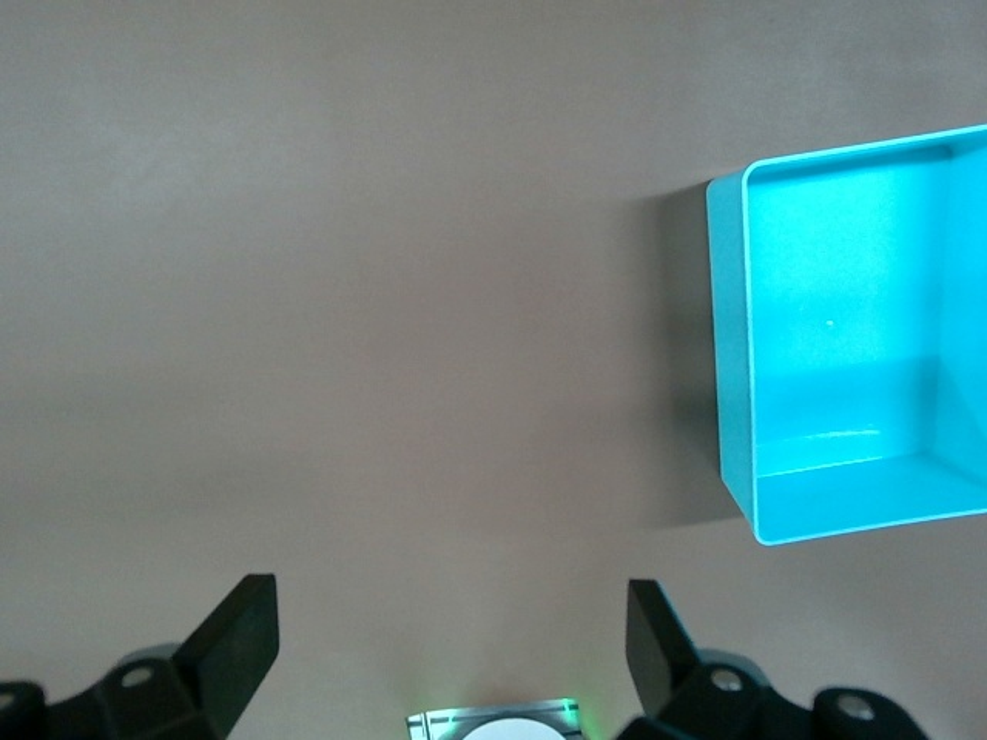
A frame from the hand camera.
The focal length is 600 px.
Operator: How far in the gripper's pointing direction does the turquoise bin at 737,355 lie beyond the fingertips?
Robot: 35 cm
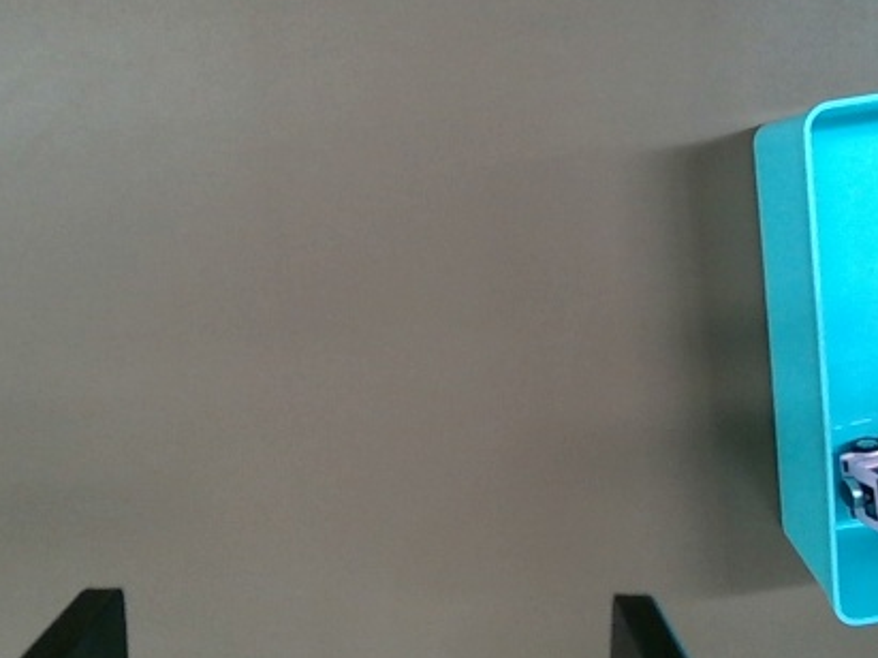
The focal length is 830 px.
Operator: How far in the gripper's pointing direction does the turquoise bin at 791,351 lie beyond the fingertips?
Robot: 37 cm
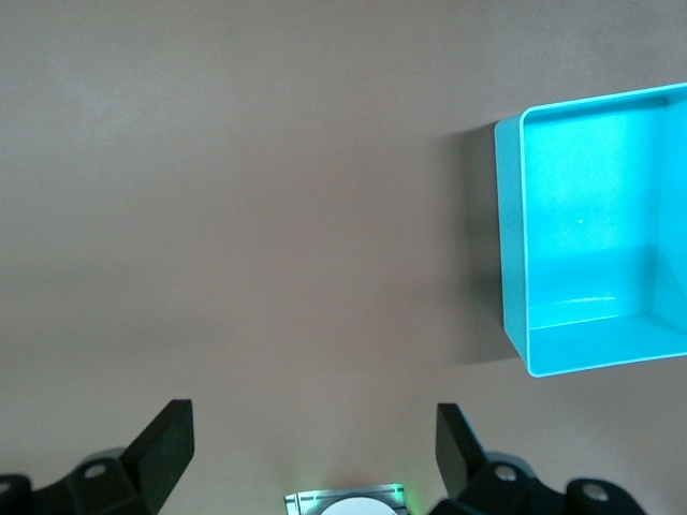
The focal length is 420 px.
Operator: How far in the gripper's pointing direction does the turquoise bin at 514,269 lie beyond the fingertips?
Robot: 37 cm
